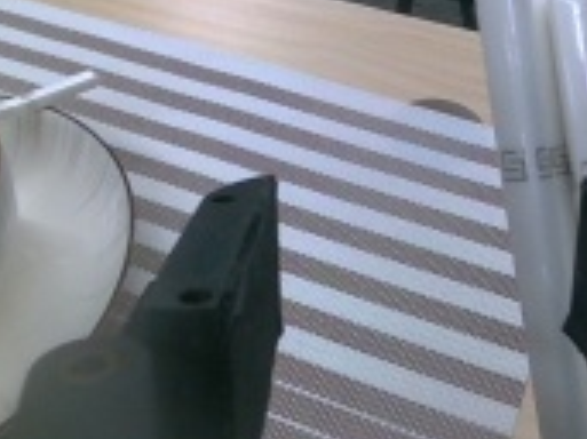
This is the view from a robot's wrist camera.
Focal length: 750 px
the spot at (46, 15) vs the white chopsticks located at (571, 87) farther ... the spot at (46, 15)
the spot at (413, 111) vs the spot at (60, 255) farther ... the spot at (413, 111)
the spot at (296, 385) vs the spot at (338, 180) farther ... the spot at (338, 180)
